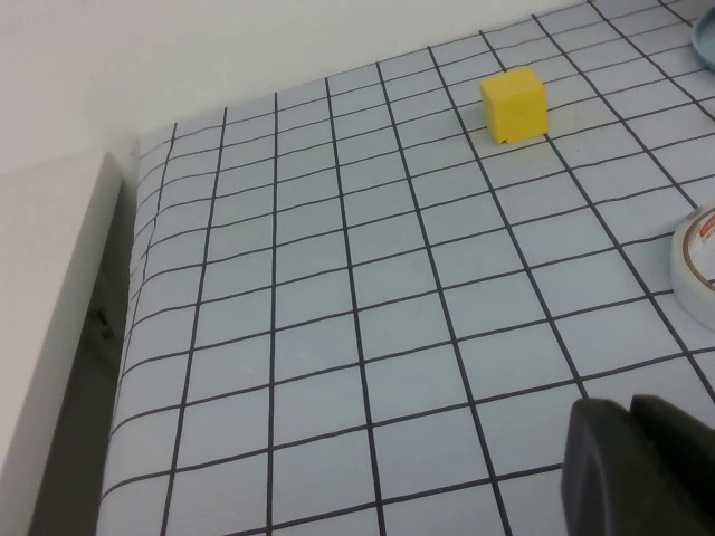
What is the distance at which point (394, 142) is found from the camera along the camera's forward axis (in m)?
0.51

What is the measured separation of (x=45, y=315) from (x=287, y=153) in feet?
0.69

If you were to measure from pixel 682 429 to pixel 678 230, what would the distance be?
26.8 centimetres

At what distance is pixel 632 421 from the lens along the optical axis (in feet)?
0.34

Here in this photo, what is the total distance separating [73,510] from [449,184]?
36.5cm

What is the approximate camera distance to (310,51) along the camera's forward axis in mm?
613

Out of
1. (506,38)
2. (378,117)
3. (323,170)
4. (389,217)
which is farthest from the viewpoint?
(506,38)

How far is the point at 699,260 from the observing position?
0.34 m

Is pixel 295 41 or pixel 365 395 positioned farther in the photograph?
pixel 295 41

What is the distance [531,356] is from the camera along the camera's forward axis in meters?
0.32

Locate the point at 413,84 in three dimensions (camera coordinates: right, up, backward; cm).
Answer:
(4.6, 16.0, -57.2)

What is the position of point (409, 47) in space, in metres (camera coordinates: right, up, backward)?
(0.045, 0.208, -0.622)

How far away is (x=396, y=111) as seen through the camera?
0.54m

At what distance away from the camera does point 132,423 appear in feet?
1.16

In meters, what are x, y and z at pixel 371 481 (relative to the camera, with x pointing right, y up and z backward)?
(0.005, -0.089, -0.291)

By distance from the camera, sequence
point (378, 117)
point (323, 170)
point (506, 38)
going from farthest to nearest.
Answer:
point (506, 38) → point (378, 117) → point (323, 170)

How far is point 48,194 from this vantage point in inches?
23.40

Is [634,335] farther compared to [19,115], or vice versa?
[19,115]

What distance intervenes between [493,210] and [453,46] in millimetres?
256

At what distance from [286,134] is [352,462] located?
33.2 centimetres

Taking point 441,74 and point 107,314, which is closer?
point 441,74

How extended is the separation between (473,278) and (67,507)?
35.1cm

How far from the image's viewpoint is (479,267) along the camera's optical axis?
1.235ft
